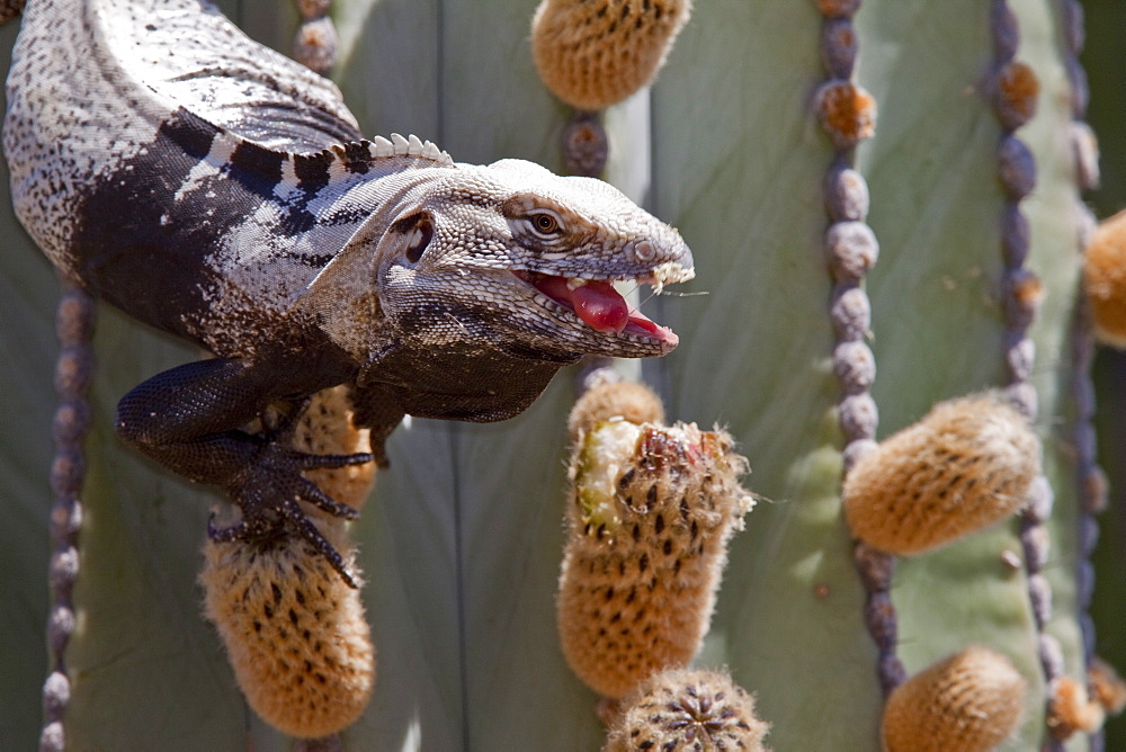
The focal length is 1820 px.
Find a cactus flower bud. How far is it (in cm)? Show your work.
Position in the image: (644, 548)
Endpoints: (608, 695), (676, 424)
Apparent span = √((676 − 608)² + (695 − 424)²) = 279 px
Physical span ≈ 6.2 cm
Distance from the camera = focal length × physical span ÷ apparent span = 1820 × 6.2 ÷ 279 = 40.4 cm
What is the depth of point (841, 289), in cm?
46.5
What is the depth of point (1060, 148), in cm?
50.7
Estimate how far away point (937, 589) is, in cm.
47.7
